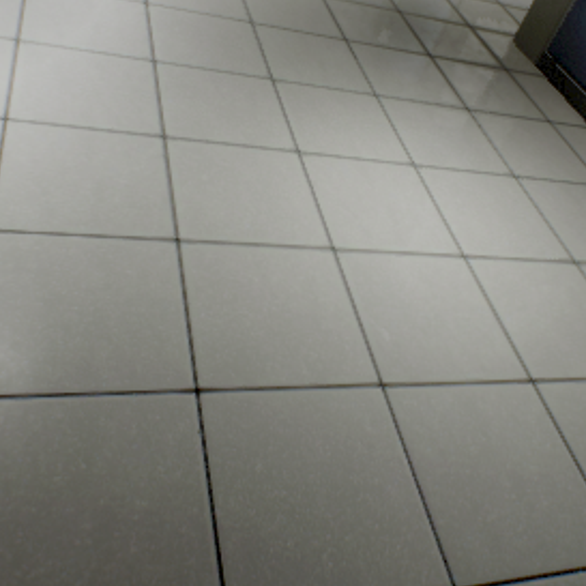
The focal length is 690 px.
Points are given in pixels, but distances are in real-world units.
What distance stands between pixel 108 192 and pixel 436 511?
125cm

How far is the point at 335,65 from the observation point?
3.08 metres

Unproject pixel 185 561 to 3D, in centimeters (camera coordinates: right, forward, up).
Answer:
(-21, 147, -50)

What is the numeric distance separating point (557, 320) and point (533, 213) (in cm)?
58

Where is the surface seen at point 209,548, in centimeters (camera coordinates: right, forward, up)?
(-16, 149, -49)

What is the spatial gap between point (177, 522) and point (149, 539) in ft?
0.21

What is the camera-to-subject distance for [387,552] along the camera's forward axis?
63.2 inches

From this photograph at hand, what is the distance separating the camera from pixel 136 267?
75.2 inches

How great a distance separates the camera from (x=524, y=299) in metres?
2.33

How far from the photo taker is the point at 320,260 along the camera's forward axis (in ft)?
7.06

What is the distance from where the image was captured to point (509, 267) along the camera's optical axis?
2426 millimetres

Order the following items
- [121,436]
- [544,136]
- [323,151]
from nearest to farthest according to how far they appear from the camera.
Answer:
[121,436]
[323,151]
[544,136]

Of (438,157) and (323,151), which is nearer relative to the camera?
(323,151)

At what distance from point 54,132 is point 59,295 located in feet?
2.23

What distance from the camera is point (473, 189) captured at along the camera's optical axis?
2.70m

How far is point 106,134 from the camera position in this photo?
2.24m

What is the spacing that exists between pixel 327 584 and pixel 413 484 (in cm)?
33

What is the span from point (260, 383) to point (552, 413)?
2.82 feet

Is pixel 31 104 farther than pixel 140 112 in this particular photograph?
No

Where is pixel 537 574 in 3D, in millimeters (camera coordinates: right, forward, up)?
(556, 1680, -613)

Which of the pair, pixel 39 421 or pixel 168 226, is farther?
pixel 168 226

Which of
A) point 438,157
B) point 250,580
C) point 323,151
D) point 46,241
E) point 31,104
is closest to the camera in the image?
point 250,580

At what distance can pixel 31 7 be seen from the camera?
8.61 ft
